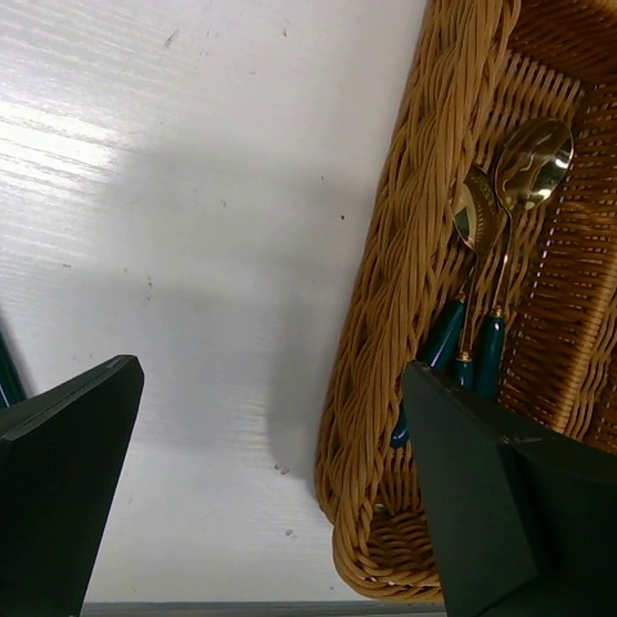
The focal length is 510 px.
Q1. For a robot that picked up the spoon at <535, 160>, which way would it carry it to reach the dark green handle at <0, 378>, left or right in the frame? Answer in JSON.
A1. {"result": "left"}

Q2. The dark green handle at <0, 378> is fixed in place. Closer to the camera or farther from it: which way does the brown wicker tray at <600, 365> have to go to reach it? Answer in JSON.
A2. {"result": "closer"}

Q3. Would the fingertips undershoot the level of the spoon at <535, 160> were the gripper moved 30 cm forward along its axis? Answer in JSON.
A3. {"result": false}

Q4. With respect to the image's vertical axis, is the brown wicker tray at <600, 365> displaced down or up from the spoon at <535, 160>? Answer in JSON.
A4. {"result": "down"}

Q5. Vertical direction only, in the image: which way is the dark green handle at <0, 378> from the spoon at <535, 160>, up or down? Answer in JSON.
A5. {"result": "down"}

